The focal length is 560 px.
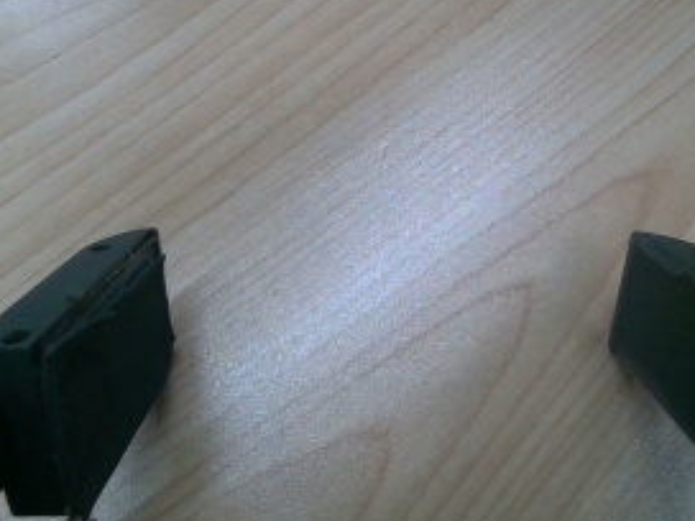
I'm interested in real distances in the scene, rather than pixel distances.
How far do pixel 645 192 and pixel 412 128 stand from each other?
2.06 inches

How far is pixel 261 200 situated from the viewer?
4.58 inches

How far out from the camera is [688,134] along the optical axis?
125 millimetres

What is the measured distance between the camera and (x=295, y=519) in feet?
0.298

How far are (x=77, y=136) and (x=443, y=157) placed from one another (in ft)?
0.263

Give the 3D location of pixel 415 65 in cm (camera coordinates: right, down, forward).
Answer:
(1.6, -4.7, 13.3)

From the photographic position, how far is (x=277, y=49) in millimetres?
134

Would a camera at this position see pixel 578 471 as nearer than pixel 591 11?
Yes

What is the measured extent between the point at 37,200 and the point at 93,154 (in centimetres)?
1.5

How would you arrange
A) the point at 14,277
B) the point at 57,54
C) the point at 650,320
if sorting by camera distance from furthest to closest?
the point at 57,54, the point at 14,277, the point at 650,320

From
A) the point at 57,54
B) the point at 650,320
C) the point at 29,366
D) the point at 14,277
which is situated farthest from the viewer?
the point at 57,54

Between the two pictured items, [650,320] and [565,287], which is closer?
[650,320]

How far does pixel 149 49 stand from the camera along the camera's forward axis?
13.4 cm

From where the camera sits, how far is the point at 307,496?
0.092m

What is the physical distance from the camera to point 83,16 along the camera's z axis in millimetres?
138

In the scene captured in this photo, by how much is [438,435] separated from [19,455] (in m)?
0.064

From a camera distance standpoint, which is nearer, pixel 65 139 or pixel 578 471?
pixel 578 471

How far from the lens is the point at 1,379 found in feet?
0.203

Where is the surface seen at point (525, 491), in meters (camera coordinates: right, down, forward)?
(0.030, 0.040, 0.093)

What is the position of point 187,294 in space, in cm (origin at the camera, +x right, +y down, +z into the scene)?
(-3.1, 0.7, 10.7)

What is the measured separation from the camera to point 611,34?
138mm

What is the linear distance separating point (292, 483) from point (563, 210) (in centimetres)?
7.7

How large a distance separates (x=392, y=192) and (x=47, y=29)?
0.309 ft
